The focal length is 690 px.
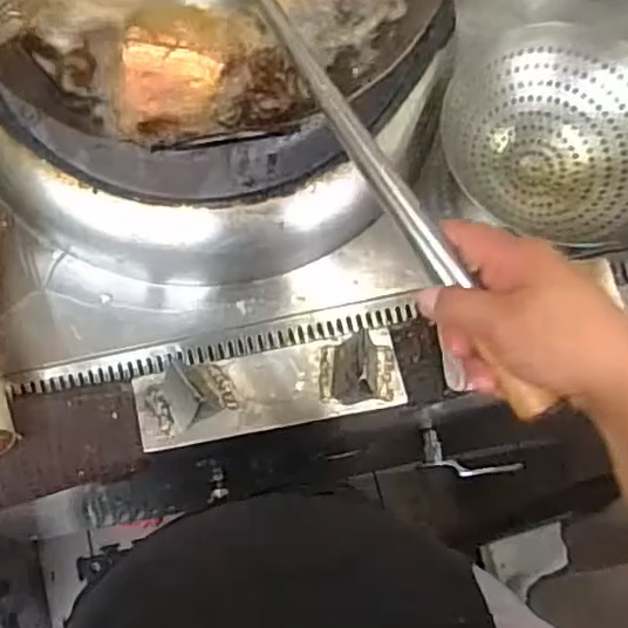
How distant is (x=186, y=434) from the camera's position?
628 mm

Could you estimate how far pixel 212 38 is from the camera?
0.647 metres

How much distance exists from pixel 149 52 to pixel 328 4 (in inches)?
6.77

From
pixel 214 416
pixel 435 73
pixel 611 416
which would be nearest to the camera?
pixel 611 416

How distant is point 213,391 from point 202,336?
10.7 cm

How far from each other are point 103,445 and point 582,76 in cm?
62.4

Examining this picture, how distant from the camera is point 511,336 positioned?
396mm

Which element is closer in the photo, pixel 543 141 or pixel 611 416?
pixel 611 416

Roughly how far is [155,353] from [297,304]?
0.534ft

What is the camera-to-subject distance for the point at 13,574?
43.87 inches

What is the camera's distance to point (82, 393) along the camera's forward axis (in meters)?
0.637

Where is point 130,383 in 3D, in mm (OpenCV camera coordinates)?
(-179, 70, 646)

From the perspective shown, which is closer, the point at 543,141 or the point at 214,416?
the point at 214,416

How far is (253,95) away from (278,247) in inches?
6.66

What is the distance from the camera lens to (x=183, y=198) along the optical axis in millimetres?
688

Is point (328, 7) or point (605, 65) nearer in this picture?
point (328, 7)

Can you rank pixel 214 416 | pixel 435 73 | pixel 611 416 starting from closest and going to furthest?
pixel 611 416
pixel 214 416
pixel 435 73

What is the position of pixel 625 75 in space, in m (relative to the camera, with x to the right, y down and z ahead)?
(0.303, -0.228, 0.800)

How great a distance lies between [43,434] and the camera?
2.020 ft

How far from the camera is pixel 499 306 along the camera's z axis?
0.401m

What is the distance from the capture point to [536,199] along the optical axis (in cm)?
79.4

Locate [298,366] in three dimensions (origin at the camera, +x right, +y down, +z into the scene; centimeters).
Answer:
(-1.9, 5.5, 67.6)

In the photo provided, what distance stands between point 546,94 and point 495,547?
2.289 feet
